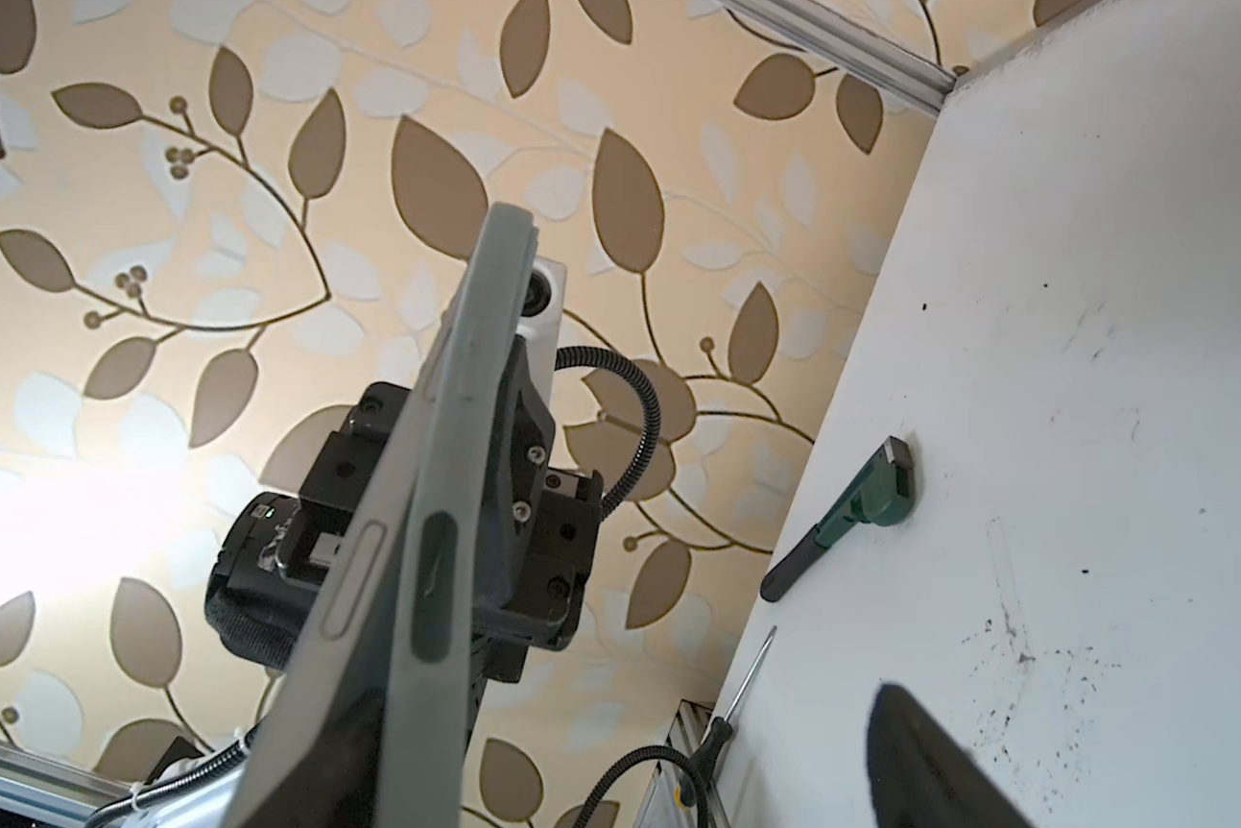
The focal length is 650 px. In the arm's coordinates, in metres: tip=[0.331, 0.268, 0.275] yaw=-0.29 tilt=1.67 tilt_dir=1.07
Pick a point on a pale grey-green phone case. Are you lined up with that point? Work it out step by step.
Pale grey-green phone case: pixel (430, 553)
Going straight down, the gripper lands: below the picture
Error right in the picture ≈ 0.008 m
Error up in the picture ≈ 0.004 m
Picture right, in the arm's axes = (cos(yaw), sin(yaw)) = (cos(-0.29), sin(-0.29)) = (0.958, -0.286)
Picture up, in the arm's axes = (-sin(yaw), cos(yaw)) = (0.286, 0.958)
Move = error right × picture right + error up × picture up = 0.008 × (0.958, -0.286) + 0.004 × (0.286, 0.958) = (0.009, 0.002) m
New position = tip + move = (0.331, 0.268) + (0.009, 0.002) = (0.340, 0.270) m
Length of the move = √(0.009² + 0.002²) = 0.009 m
Lined up (within 0.02 m)? 0.009 < 0.02, so yes
